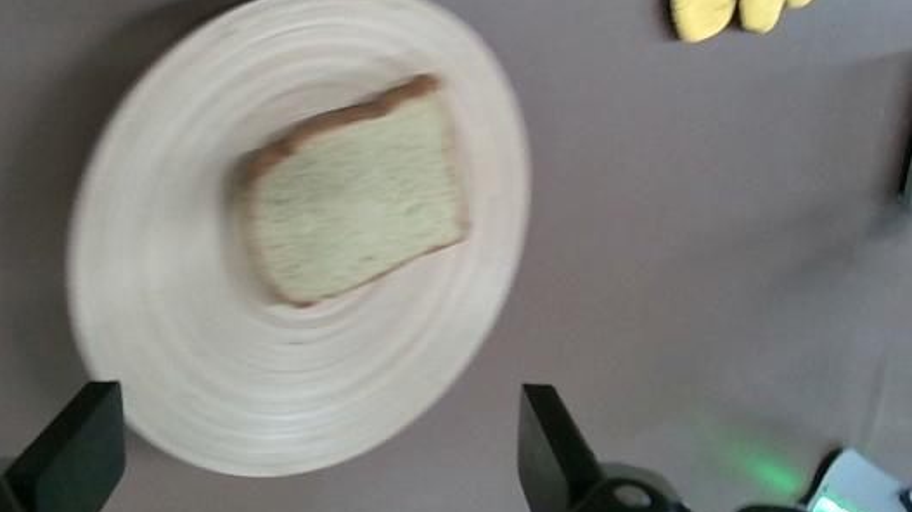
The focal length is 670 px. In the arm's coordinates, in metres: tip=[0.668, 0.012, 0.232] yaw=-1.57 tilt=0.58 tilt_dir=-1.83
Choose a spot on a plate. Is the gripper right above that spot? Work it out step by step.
Plate: at (244, 383)
Spot straight below the gripper: (118, 216)
Error right in the picture ~ 0.066 m
Error up in the picture ~ -0.123 m
Picture right, in the arm's axes = (cos(yaw), sin(yaw)) = (cos(-1.57), sin(-1.57)) = (0.001, -1.000)
Picture up, in the arm's axes = (-sin(yaw), cos(yaw)) = (1.000, 0.001)
Move = error right * picture right + error up * picture up = 0.066 * (0.001, -1.000) + (-0.123) * (1.000, 0.001) = (-0.123, -0.066) m
Goal = tip + move = (0.668, 0.012) + (-0.123, -0.066) = (0.545, -0.054) m
Distance to move = sqrt((-0.123)**2 + (-0.066)**2) = 0.140 m
Lined up (within 0.02 m)? 0.140 >= 0.02, so no
